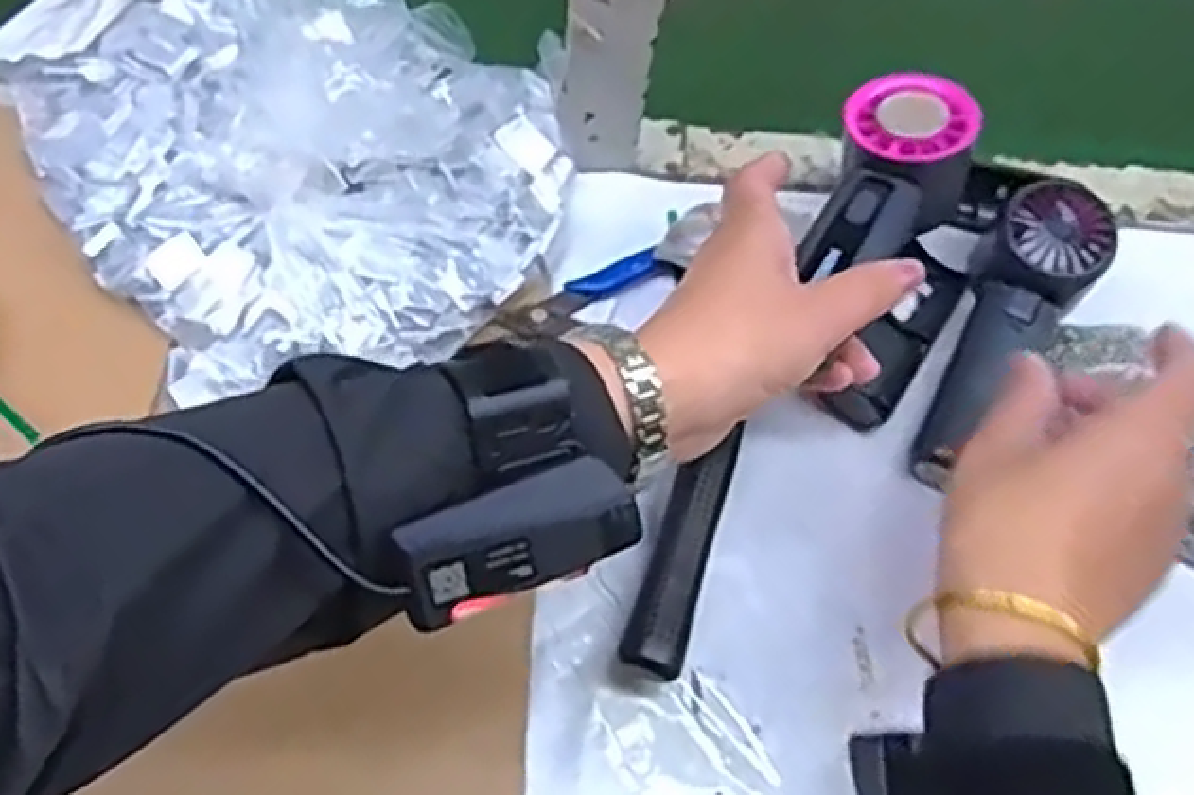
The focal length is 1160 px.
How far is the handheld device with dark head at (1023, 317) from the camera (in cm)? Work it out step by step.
Endpoints: (1108, 207), (909, 466)
True size ≈ 15.6 cm
Size in pixels = √((1108 − 909)² + (466 − 207)²) = 327 px
Depth = focal length × true size ÷ size in pixels = 1160 × 15.6 ÷ 327 = 55.3 cm
